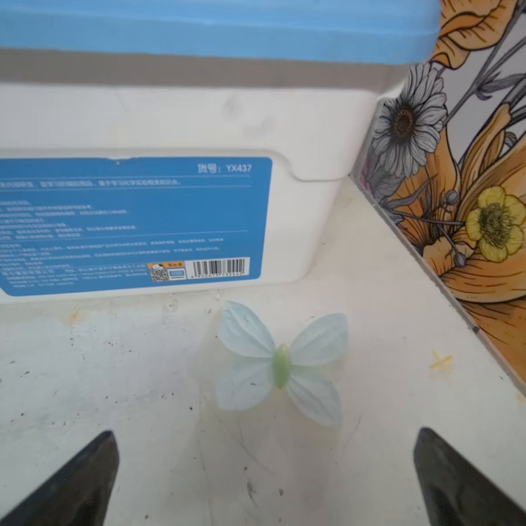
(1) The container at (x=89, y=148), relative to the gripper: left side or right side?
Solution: My answer: left.
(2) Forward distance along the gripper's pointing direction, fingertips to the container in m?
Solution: The container is 0.084 m ahead.
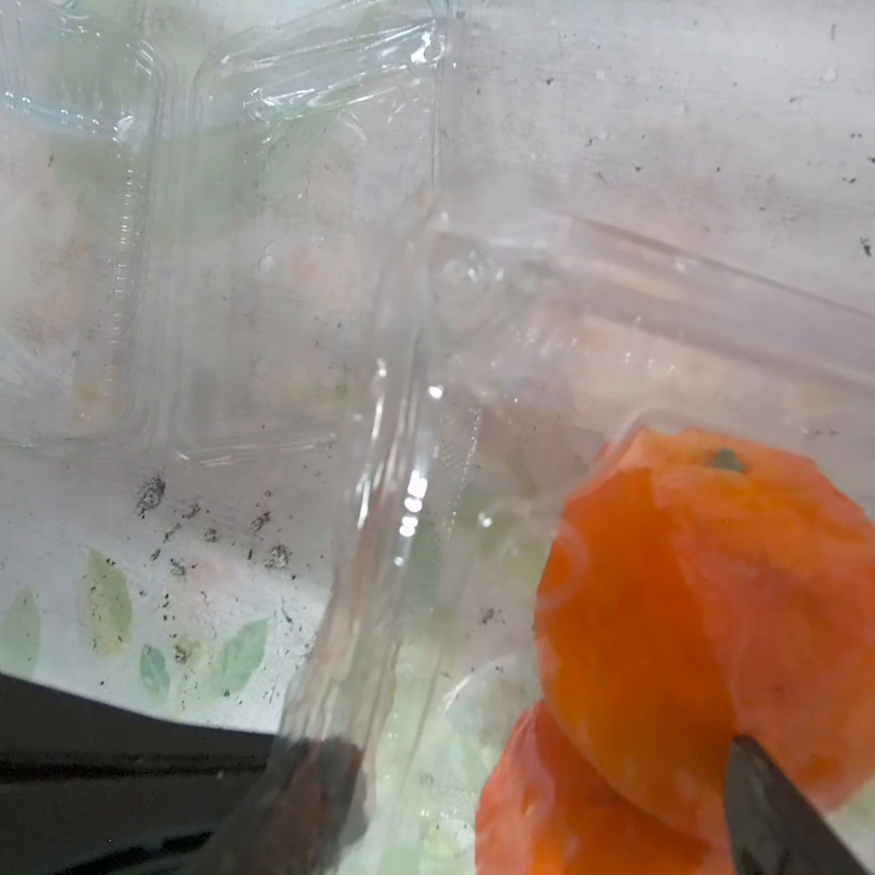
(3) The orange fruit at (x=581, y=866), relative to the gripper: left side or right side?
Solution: My answer: right.
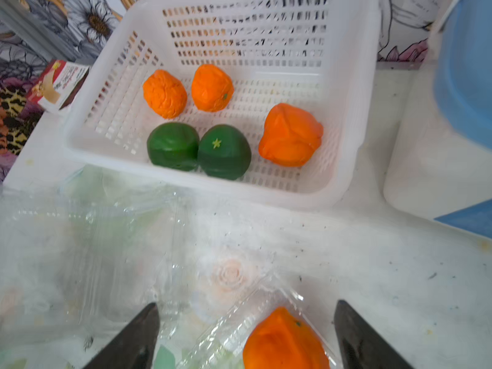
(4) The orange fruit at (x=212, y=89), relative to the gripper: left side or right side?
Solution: My answer: left.
